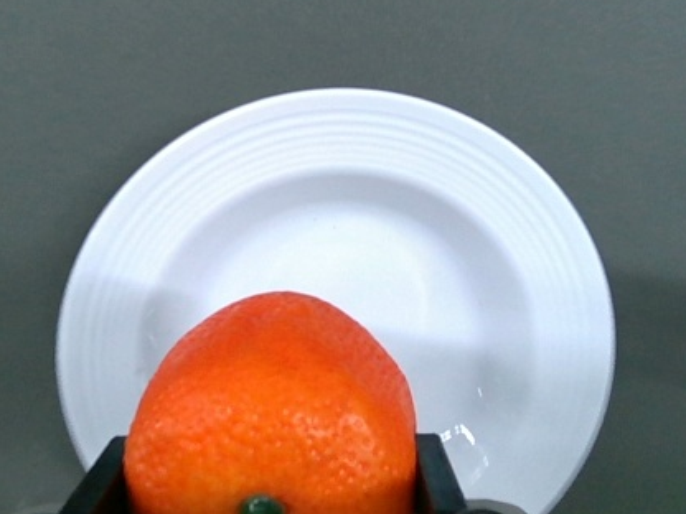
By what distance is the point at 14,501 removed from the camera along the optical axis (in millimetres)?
288

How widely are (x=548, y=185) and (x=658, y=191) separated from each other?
0.07 metres

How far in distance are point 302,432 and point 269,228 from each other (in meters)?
0.14

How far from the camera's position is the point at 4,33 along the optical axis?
242 millimetres

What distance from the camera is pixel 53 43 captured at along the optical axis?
245 mm

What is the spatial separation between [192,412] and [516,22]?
0.21 m

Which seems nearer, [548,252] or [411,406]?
[411,406]

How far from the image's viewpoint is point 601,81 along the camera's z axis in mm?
271

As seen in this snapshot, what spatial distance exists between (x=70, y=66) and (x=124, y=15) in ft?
0.10

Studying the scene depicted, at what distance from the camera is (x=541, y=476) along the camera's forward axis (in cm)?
28.0

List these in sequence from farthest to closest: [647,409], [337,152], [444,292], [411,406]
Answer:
[647,409], [444,292], [337,152], [411,406]

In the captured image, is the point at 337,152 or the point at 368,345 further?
the point at 337,152

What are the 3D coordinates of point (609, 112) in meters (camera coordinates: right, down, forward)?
(0.113, -0.061, 0.274)

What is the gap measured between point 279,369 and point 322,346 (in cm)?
1.4

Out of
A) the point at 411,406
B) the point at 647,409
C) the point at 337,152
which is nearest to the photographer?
the point at 411,406

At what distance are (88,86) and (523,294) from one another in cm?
19.6

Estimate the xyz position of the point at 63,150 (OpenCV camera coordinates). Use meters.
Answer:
(-0.114, -0.043, 0.255)

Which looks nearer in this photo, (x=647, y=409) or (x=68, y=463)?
(x=68, y=463)

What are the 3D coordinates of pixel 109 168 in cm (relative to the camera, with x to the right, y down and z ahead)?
(-9.6, -3.6, 25.9)

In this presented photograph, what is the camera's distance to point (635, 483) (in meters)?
0.32

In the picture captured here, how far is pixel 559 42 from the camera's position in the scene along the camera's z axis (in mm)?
265

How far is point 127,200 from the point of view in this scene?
24.1 cm

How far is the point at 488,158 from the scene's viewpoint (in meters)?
0.25
